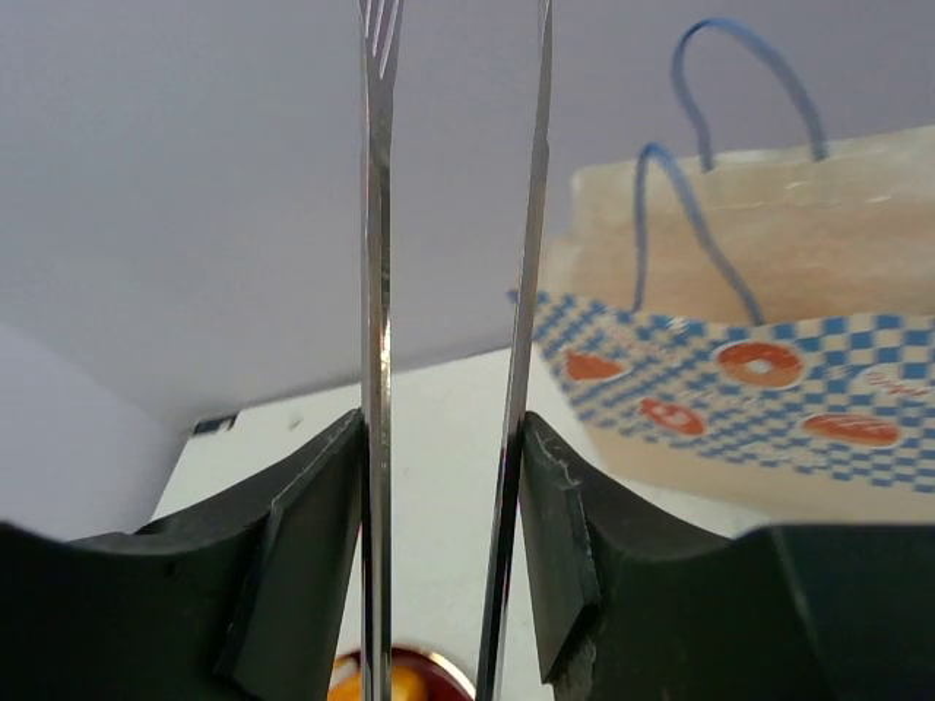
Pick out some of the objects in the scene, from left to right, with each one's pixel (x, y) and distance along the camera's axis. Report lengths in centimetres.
small black object: [206, 427]; 104.3 cm
paper bag: [757, 330]; 31.4 cm

